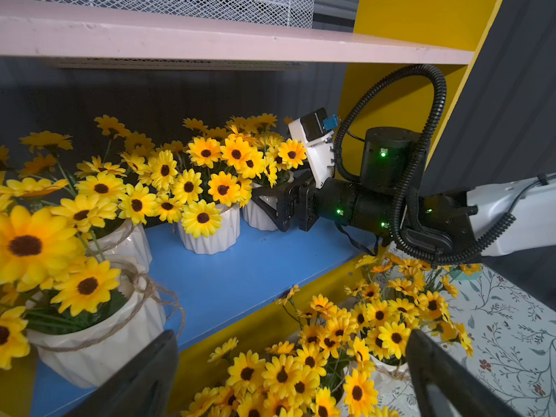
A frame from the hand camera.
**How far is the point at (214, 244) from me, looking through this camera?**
around 340 millimeters

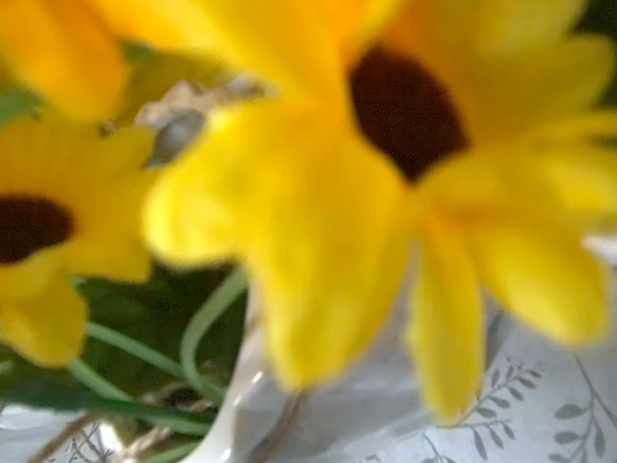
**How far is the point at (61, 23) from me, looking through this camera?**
around 56 millimeters

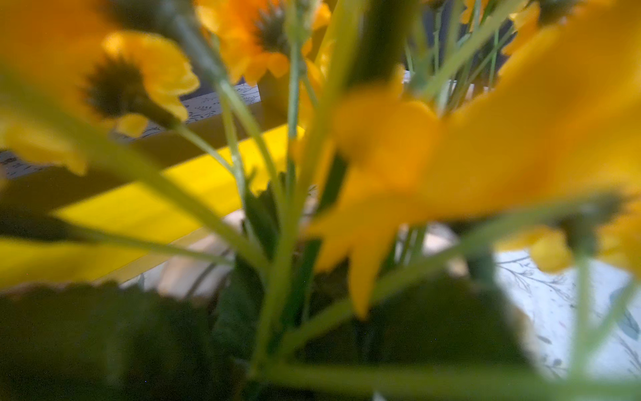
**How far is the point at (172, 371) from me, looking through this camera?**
around 71 millimeters

